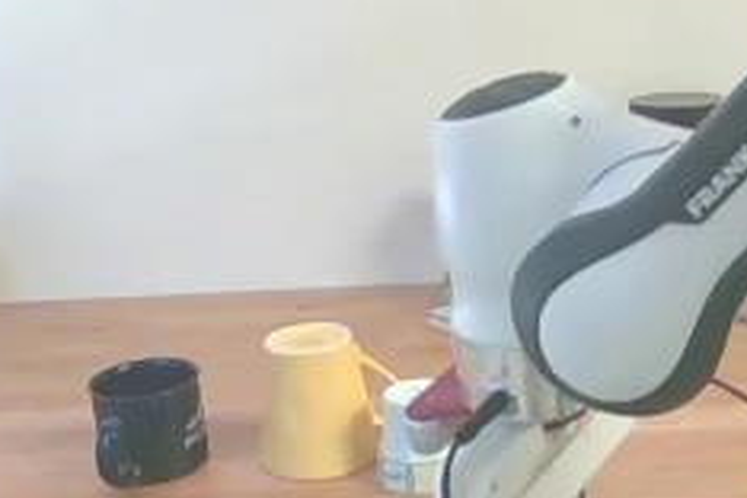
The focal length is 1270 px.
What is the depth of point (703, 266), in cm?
53.8
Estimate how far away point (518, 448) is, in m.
0.700
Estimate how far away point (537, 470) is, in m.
0.730
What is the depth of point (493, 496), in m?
0.685
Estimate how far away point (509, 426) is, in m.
0.710
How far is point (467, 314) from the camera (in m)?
0.701
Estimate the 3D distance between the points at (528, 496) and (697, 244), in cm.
22.5
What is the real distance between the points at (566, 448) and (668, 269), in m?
0.226
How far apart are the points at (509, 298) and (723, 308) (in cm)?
15.7
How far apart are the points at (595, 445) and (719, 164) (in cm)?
29.2
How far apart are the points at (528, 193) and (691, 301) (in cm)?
13.3
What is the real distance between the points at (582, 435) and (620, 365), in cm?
20.7
